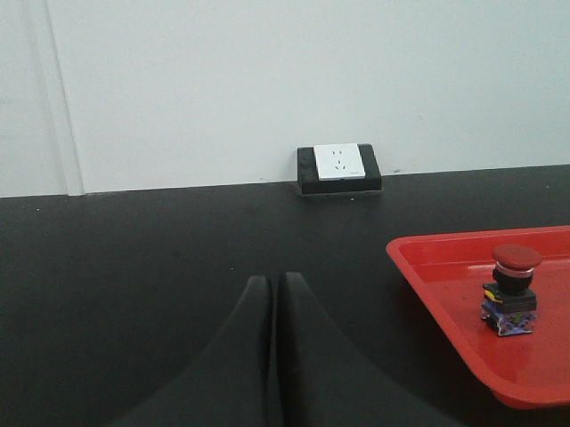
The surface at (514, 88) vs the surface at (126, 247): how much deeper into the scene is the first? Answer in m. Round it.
~0.23 m.
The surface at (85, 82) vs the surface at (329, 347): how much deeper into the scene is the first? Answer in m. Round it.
~0.72 m.
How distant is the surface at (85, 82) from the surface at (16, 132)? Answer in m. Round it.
~0.16 m.
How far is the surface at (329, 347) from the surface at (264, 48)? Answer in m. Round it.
~0.78 m.
